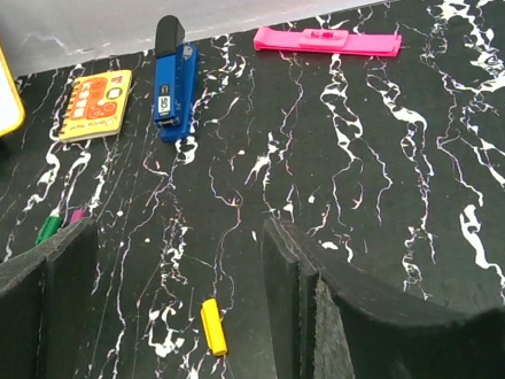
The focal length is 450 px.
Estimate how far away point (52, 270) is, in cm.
9.9
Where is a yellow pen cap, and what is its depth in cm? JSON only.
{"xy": [212, 326], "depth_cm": 34.7}
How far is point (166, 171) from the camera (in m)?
0.467
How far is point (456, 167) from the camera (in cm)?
37.0
